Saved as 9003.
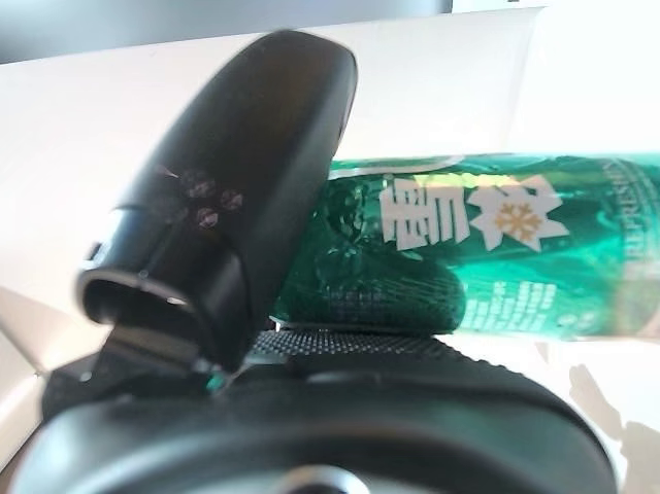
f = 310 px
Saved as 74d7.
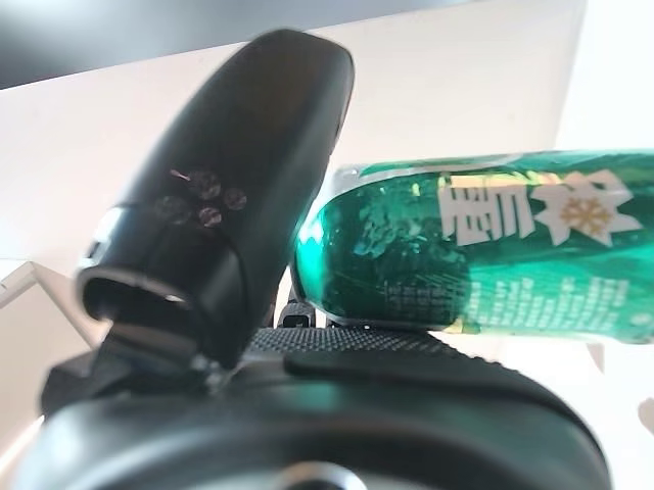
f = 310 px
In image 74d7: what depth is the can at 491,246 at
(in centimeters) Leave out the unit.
8.7

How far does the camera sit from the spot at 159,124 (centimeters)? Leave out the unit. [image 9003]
30.6

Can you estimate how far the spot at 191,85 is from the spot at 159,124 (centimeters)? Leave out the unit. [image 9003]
5.3

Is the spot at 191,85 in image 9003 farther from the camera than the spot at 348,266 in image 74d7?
Yep.

